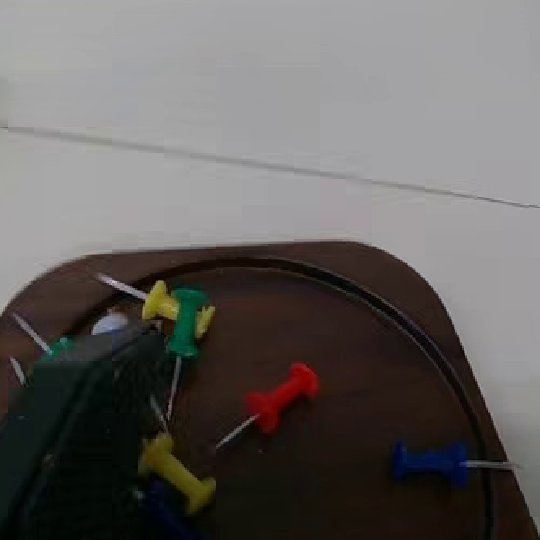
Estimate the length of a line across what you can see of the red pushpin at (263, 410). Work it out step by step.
Actual span ≈ 2.3 cm
Edge pixels: (227, 443), (311, 369)
Span in pixels = √((311 - 227)² + (443 - 369)²) = 112 px
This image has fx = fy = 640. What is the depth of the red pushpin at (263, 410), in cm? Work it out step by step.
Depth = focal length × actual span / span in pixels = 640 × 2.3 / 112 = 13.1 cm
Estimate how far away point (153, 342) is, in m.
0.099
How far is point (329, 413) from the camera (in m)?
0.131
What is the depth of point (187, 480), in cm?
11.4
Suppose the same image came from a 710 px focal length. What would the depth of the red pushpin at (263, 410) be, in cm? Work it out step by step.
Depth = focal length × actual span / span in pixels = 710 × 2.3 / 112 = 14.6 cm
